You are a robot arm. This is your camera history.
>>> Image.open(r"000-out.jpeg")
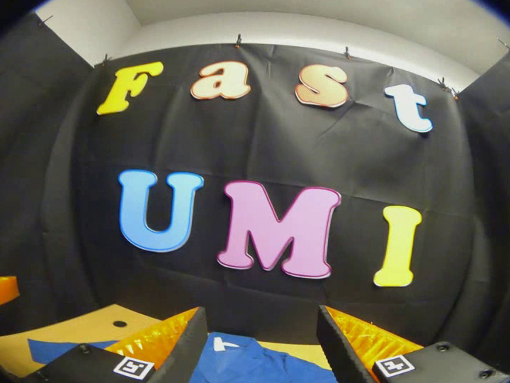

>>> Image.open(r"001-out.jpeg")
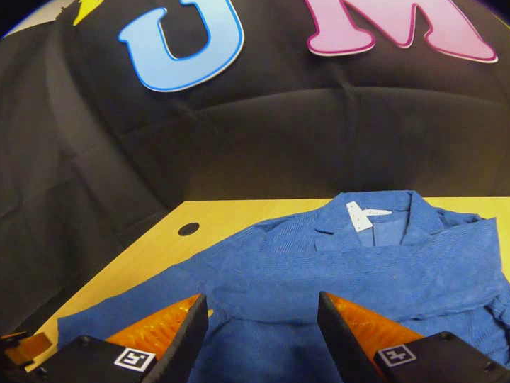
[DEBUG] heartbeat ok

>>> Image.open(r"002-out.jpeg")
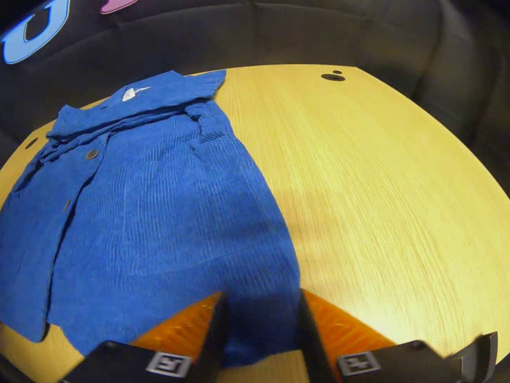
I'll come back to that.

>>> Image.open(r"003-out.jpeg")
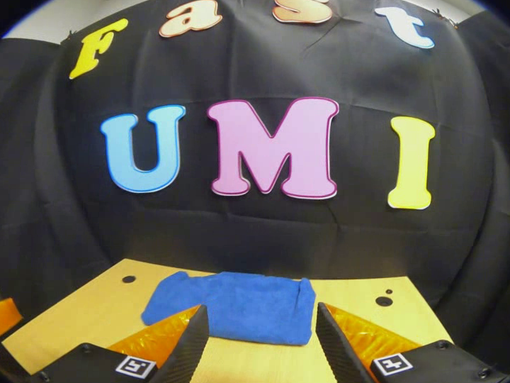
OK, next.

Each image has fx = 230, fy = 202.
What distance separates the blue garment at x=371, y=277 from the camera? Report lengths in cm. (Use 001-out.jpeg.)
24.3cm
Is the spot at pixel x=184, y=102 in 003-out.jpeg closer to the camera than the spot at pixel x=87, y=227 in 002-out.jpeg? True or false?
false
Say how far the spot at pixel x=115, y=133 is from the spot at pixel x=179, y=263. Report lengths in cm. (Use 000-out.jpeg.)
71.3cm
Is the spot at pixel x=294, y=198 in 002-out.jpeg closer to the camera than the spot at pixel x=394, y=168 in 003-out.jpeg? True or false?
true
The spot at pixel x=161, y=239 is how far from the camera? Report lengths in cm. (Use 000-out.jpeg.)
75.2cm
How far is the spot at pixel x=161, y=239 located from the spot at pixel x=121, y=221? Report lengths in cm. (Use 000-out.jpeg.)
21.0cm
